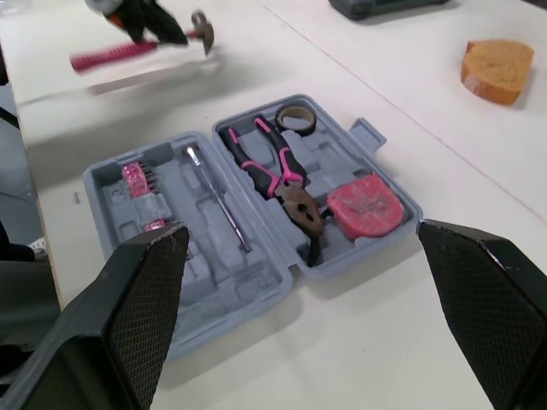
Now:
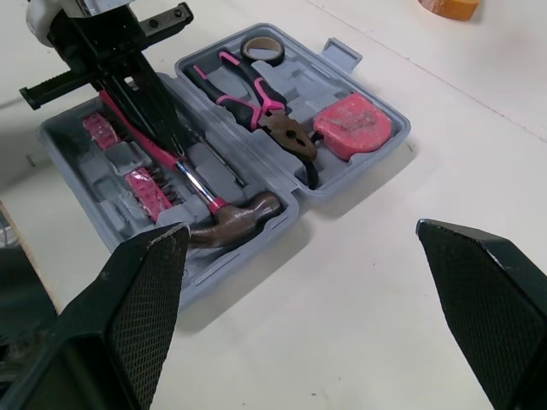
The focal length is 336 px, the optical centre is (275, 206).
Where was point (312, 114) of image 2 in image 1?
[327, 189]
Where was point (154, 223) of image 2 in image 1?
hidden
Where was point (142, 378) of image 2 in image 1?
on the gripper
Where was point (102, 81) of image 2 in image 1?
moved
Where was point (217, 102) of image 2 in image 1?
[242, 166]
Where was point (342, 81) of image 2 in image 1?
[364, 160]
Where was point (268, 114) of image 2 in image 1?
[286, 184]
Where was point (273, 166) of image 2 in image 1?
[278, 237]
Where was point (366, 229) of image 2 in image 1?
[357, 316]
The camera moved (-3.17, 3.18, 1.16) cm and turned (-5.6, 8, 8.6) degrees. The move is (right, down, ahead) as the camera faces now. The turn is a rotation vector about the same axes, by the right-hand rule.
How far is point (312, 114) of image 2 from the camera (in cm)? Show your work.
Same point in image 1: (327, 189)
Lens distortion: small
Without the rotation = (327, 189) rotated by (5.6, -8, -8.6) degrees = (275, 152)
Disparity in y = 152 - 114 = 38 px
Pixels from centre = 152 - 206 = -54 px
Depth = (focal length * move down - pixels from centre * move ahead) / disparity = (336 * 3.18 - (-54) * 1.16) / 38 = (1068.48 - (-62.64)) / 38 = 1131.12 / 38 = 29.8 cm
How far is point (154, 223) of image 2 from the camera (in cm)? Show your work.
Same point in image 1: hidden, so can't triangulate
Depth: about 23.3 cm
